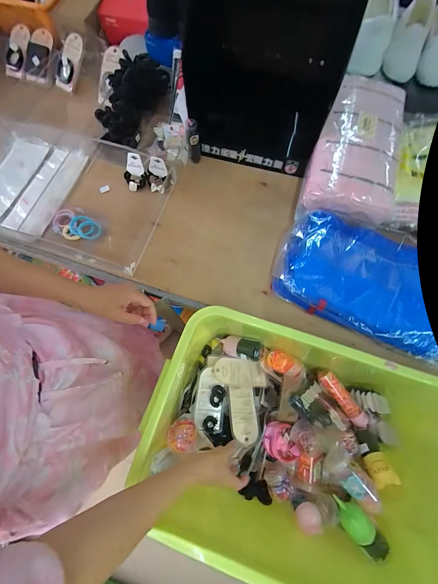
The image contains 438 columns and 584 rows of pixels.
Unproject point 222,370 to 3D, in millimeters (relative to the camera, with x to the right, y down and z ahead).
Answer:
(7, 191, 585)

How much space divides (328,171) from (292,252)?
0.17 metres

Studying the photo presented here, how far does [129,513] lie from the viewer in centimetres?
32.0

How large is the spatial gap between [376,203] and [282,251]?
195 mm

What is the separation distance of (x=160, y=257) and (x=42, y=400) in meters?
0.35

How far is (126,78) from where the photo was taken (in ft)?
1.98

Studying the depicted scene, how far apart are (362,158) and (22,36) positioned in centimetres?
109.2

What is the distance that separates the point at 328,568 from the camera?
1.524 feet

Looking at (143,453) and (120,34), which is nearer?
(143,453)

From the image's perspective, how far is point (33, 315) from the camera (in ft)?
1.16

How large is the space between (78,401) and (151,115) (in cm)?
70.2

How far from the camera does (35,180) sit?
61.8 centimetres

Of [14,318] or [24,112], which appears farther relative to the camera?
[24,112]

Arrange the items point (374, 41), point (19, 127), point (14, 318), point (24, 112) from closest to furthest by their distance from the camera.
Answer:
point (14, 318) < point (374, 41) < point (19, 127) < point (24, 112)

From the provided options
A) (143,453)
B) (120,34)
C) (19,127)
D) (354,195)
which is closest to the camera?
(143,453)

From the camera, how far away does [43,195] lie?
602 millimetres

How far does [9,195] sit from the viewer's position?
60.7 centimetres

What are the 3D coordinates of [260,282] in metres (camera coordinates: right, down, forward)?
(0.094, -0.022, 0.549)

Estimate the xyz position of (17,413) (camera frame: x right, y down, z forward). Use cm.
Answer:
(-19.4, 11.7, 23.2)

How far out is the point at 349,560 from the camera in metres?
0.48

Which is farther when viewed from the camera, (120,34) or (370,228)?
(120,34)

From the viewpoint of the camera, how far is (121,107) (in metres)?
0.59

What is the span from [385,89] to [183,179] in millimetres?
489
